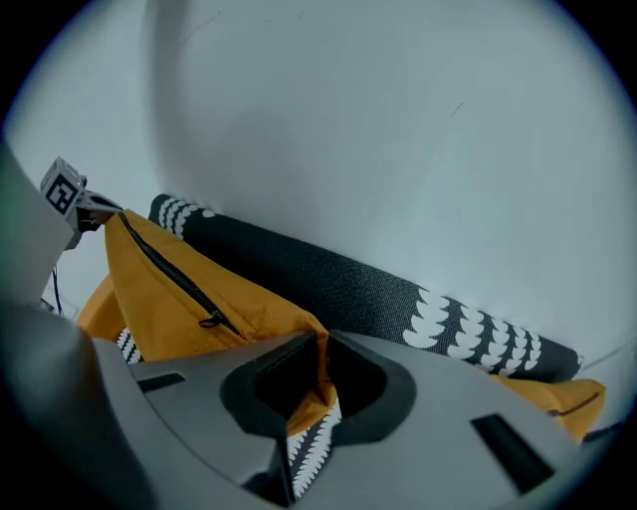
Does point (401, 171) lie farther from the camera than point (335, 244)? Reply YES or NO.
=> NO.
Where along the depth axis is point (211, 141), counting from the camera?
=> 14.3 cm.
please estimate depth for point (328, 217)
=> 15.5 cm.
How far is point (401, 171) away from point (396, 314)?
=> 14.3 cm.
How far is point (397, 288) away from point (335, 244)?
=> 8.8 cm.
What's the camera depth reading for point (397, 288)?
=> 16.0 cm.
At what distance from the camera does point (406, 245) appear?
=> 13.7 cm.
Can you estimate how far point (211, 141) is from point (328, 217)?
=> 18.6 cm.
